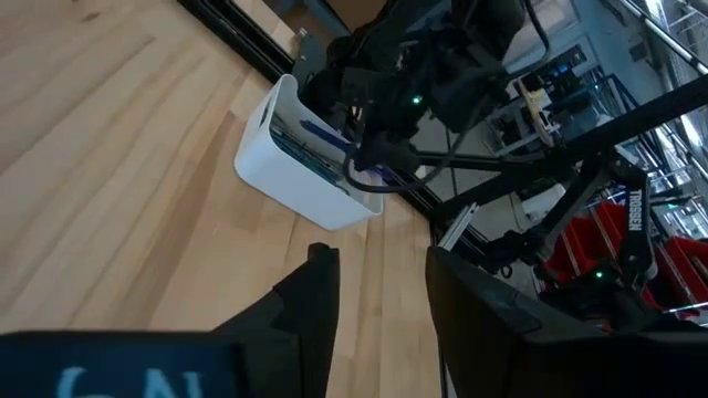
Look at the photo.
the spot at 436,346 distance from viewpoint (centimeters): 60.6
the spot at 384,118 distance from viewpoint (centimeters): 43.2
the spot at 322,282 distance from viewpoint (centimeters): 7.9
